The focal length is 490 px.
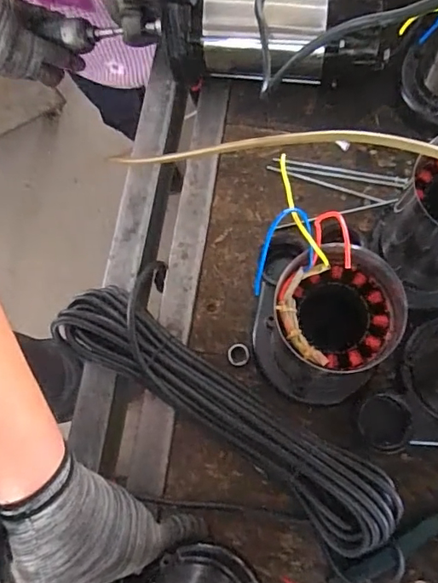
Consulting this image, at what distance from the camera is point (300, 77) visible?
55.8 cm

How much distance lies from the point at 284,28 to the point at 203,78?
4.36 inches

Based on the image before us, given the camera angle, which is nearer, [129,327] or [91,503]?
[91,503]

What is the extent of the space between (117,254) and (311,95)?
29.5 centimetres

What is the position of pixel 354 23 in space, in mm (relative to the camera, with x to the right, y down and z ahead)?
(98, -193, 338)

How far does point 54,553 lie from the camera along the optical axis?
34.7 cm

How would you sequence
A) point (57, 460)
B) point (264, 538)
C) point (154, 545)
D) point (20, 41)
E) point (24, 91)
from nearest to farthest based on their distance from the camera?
point (57, 460) → point (154, 545) → point (264, 538) → point (20, 41) → point (24, 91)

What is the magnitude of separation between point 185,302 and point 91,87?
723 mm

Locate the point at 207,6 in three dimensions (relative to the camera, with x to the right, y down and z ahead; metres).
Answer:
(-0.010, -0.304, 0.521)

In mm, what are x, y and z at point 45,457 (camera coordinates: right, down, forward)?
(-112, 110, 342)

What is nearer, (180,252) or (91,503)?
(91,503)

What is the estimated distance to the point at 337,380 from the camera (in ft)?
1.50

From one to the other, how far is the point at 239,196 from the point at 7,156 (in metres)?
1.16

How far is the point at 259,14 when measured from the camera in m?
0.50

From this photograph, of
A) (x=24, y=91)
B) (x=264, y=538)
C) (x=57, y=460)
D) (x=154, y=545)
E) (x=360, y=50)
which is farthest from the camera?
(x=24, y=91)

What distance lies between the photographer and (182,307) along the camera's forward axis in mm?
524

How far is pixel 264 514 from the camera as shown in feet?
1.51

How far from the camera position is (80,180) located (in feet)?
4.80

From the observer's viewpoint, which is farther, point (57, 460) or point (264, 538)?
point (264, 538)

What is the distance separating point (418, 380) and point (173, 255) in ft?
0.93

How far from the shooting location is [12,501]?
33.6cm

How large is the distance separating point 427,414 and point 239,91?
41.6cm

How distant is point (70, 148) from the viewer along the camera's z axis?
1.46 m
